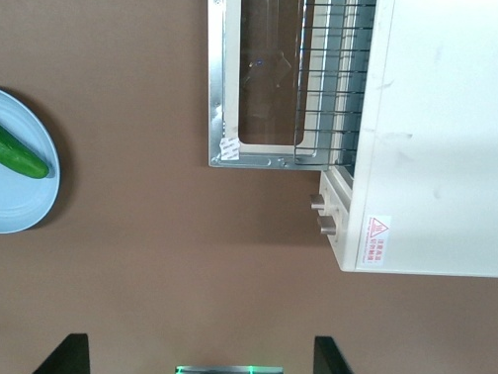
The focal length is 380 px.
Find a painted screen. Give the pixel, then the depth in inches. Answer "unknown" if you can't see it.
unknown
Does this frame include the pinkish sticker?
yes
